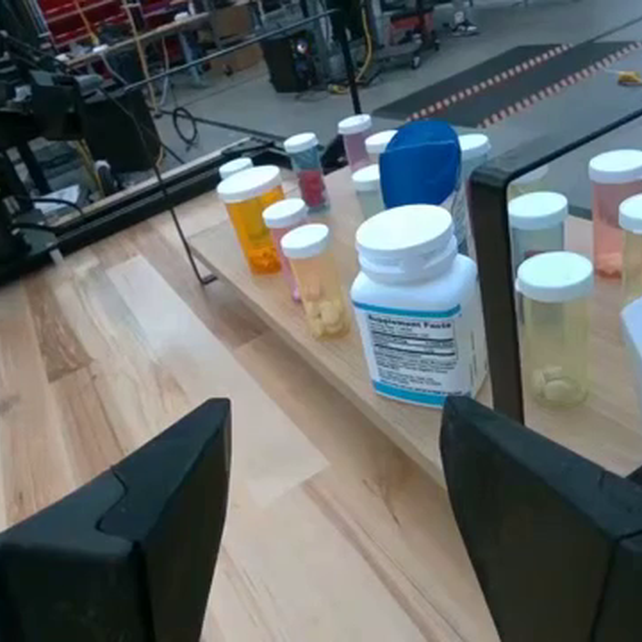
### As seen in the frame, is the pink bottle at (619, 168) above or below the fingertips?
above

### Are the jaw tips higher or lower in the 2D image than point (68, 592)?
higher

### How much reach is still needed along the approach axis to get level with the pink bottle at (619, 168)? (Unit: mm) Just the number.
187

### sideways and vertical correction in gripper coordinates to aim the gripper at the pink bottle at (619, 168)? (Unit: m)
right by 0.150, then up by 0.029

